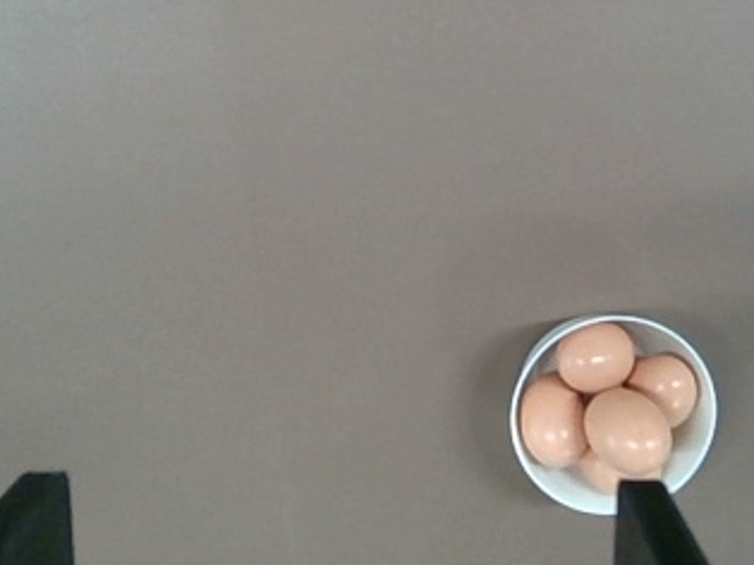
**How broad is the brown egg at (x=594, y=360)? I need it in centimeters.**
4.5 cm

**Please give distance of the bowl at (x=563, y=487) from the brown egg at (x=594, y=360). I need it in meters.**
0.081 m

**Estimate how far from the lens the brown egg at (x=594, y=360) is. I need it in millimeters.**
522 mm

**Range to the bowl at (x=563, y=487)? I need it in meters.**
0.538 m

